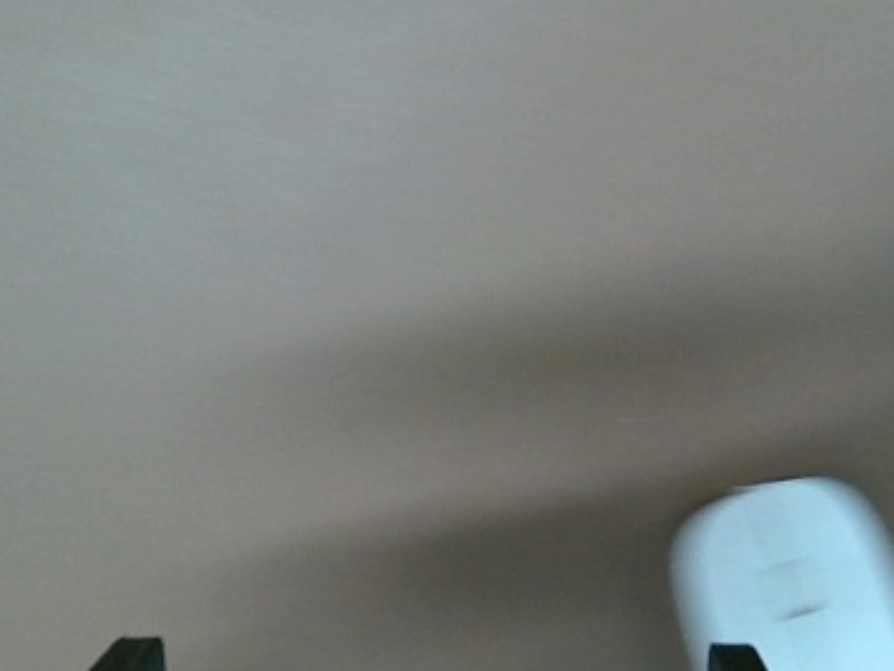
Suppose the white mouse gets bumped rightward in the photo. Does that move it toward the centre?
no
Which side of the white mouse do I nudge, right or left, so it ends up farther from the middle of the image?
left
